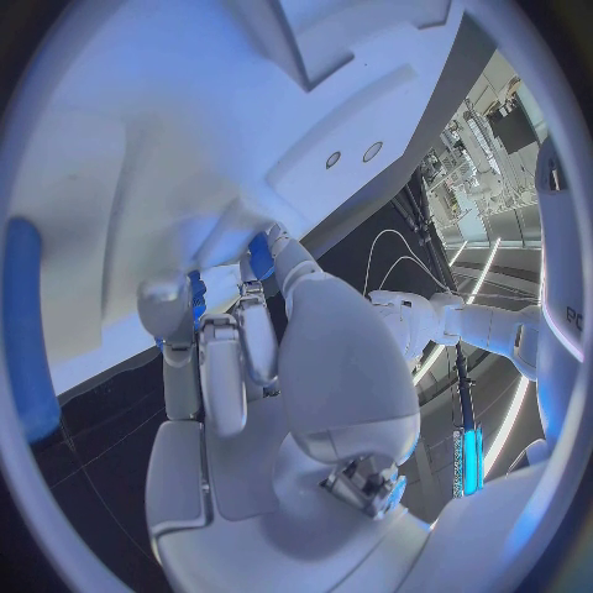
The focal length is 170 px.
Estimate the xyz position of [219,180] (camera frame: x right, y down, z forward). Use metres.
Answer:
(-0.034, -0.044, 0.069)

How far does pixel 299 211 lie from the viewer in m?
0.145

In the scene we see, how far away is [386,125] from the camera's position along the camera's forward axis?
0.088m

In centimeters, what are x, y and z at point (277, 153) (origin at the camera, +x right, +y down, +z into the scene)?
(-0.7, -6.1, 7.7)

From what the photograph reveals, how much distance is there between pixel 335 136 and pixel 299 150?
0.076 ft

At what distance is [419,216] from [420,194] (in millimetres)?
74

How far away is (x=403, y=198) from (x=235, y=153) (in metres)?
0.770

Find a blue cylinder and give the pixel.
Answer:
[25, 326]

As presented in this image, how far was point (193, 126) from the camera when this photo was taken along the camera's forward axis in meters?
0.039

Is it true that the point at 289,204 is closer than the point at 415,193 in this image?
Yes

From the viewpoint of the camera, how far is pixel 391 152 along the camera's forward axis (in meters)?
0.140

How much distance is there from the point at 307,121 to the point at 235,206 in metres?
0.056

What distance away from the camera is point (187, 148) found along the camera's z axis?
1.75 inches

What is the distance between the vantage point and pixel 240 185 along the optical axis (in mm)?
81

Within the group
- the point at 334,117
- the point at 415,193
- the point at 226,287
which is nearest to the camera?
the point at 334,117

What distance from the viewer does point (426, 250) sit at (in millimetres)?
535

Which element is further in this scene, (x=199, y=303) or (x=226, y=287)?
(x=226, y=287)

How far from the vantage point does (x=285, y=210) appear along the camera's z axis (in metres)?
0.134
